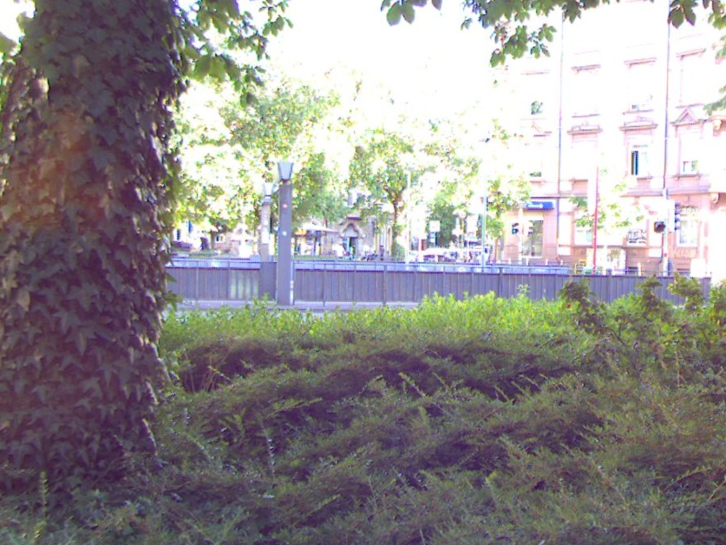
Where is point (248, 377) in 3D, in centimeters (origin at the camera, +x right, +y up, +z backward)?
(-64, -57, -488)

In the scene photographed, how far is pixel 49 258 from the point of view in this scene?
11.2 feet

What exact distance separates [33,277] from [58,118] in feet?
1.98

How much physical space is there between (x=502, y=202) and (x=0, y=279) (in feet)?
163

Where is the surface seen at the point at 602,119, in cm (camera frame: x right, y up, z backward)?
(1385, 852, -4839)

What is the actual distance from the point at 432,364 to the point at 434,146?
31594 millimetres

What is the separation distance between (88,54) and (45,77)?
183mm

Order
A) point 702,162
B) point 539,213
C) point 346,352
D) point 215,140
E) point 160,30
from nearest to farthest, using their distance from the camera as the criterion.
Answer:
point 160,30, point 346,352, point 215,140, point 702,162, point 539,213

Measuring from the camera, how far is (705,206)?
43548 mm

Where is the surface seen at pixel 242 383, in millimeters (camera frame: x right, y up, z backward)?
(-669, -595, -4865)

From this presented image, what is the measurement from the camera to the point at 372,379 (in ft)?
14.9

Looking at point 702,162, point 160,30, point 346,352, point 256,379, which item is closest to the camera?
point 160,30

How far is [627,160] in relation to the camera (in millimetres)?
52032

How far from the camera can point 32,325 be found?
3.42 meters

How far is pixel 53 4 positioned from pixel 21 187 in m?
0.70

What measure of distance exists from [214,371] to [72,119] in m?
2.71

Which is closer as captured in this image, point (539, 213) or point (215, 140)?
point (215, 140)

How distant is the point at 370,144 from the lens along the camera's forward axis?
3869 centimetres

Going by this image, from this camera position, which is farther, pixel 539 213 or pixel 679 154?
pixel 539 213

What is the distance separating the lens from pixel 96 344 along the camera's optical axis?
139 inches

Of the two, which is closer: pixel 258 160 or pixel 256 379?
pixel 256 379

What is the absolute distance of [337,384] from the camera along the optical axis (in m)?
5.07

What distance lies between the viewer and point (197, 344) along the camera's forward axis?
6057 millimetres
